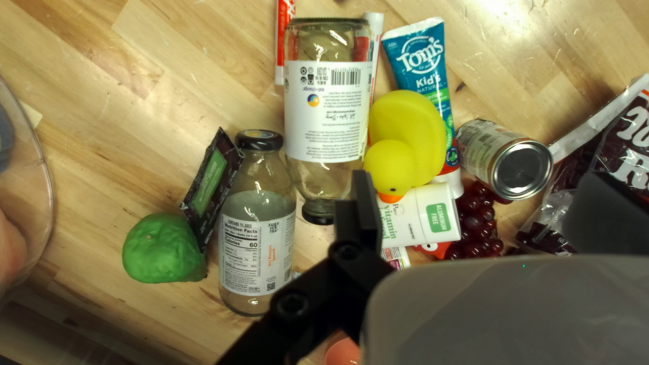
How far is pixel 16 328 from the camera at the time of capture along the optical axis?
41.6cm

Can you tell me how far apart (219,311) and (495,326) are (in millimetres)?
412

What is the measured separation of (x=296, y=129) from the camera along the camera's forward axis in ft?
0.96

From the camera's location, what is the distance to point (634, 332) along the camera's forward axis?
63 millimetres

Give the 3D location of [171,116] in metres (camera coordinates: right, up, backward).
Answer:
(-0.145, 0.068, -0.342)

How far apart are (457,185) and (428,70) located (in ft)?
0.37

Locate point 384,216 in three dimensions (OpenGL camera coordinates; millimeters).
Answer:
(58, -28, -344)

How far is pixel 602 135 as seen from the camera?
330 mm

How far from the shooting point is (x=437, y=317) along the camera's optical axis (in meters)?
0.07

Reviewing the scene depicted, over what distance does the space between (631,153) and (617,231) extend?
0.31 m

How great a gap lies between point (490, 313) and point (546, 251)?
373 millimetres

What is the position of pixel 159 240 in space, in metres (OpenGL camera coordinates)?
(-0.150, -0.049, -0.326)

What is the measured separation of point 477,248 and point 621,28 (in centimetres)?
24.8

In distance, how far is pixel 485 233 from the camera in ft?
1.19

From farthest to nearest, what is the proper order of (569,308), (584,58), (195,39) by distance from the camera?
(584,58) → (195,39) → (569,308)

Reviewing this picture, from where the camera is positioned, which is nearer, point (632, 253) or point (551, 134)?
point (632, 253)

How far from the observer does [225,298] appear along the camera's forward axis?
1.137 feet

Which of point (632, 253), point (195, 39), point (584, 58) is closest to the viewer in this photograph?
point (632, 253)

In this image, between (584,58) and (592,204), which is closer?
(592,204)

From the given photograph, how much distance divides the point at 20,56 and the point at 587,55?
0.52 meters

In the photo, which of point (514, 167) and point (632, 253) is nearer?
point (632, 253)

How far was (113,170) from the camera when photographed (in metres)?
0.36

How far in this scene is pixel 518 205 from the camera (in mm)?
397
